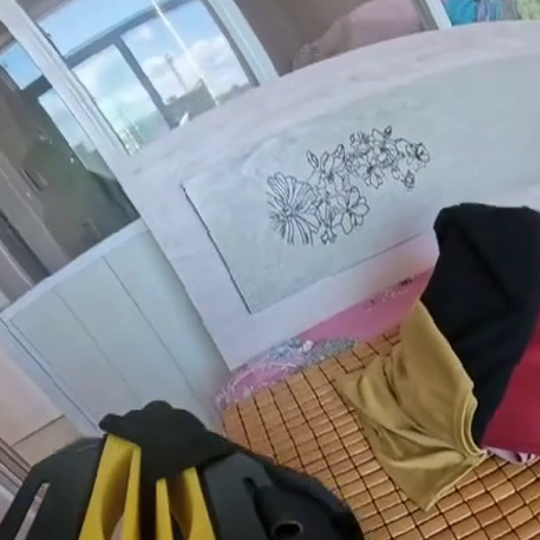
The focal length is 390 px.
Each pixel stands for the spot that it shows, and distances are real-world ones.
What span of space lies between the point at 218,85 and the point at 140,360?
0.96 meters

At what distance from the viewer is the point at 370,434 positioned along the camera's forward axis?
2.408 ft

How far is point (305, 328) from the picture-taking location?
4.006ft

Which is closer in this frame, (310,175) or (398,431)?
(398,431)

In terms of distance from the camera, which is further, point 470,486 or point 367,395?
point 367,395

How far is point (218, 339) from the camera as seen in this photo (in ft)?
3.83

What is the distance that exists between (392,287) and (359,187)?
0.32 m

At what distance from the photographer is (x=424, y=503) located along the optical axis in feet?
1.88

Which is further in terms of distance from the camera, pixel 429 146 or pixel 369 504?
pixel 429 146

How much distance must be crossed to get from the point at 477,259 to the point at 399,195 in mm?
533

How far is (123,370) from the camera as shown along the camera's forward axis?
135.7 cm

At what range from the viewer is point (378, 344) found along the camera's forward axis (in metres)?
1.04

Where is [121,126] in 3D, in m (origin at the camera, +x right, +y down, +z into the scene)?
(-0.371, -0.414, 1.025)

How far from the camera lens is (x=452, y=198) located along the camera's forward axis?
1.24 m

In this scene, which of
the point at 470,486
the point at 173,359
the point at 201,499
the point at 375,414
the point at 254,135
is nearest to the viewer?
the point at 201,499

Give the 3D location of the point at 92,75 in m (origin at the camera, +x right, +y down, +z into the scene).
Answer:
(-0.420, -0.560, 0.964)

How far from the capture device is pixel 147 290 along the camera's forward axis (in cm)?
129.1

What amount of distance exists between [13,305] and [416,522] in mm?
1346

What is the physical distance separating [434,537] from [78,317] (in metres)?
1.24

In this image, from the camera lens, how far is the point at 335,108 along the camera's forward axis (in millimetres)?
1112

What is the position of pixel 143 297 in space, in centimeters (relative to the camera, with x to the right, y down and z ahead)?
(-42.9, 8.1, 129.6)

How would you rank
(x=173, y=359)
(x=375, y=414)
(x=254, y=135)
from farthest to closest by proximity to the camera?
(x=173, y=359), (x=254, y=135), (x=375, y=414)

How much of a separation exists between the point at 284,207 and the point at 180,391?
2.657 feet
